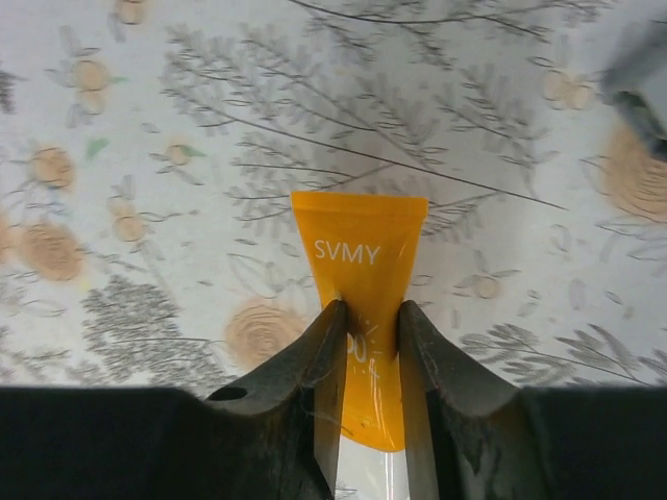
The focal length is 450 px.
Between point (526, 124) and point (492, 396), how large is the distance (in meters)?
0.11

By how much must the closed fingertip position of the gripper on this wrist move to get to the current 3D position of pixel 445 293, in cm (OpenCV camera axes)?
(3.2, -0.3, 3.0)

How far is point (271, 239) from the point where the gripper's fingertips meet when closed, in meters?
0.06

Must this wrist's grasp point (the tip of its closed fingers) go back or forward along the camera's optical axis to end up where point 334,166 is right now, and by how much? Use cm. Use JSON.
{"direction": "forward", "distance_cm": 2.3}

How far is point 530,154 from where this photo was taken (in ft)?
0.51

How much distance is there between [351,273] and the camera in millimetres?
139

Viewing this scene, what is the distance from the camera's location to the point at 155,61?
0.17 meters

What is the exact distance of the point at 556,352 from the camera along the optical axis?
0.578ft

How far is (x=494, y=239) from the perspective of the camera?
0.17 m

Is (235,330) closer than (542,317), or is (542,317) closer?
(542,317)

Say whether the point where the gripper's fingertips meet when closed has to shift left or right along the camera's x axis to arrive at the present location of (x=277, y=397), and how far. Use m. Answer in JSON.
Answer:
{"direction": "left", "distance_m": 0.022}

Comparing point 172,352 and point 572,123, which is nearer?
point 572,123

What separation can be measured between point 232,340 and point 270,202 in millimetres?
68

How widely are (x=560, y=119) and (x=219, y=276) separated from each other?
0.15m

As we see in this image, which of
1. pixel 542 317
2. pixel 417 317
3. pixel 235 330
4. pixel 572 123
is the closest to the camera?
pixel 417 317

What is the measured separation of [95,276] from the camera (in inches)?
8.35

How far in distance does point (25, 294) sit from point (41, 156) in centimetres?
6.9

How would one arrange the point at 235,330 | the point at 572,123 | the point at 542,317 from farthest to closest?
the point at 235,330, the point at 542,317, the point at 572,123

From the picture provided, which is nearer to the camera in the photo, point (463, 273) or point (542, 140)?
point (542, 140)

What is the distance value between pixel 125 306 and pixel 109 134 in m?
0.08

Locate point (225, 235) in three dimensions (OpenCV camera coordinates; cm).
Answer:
(-4.4, -0.6, 19.1)

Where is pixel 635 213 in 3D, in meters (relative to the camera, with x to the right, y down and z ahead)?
(0.109, -0.013, 0.152)

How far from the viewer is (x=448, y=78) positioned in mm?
152

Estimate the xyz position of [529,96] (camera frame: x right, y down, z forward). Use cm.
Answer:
(6.7, -5.2, 14.8)

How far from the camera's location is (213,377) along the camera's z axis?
0.714 feet

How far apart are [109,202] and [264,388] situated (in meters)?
0.15

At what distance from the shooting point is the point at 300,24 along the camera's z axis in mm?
157
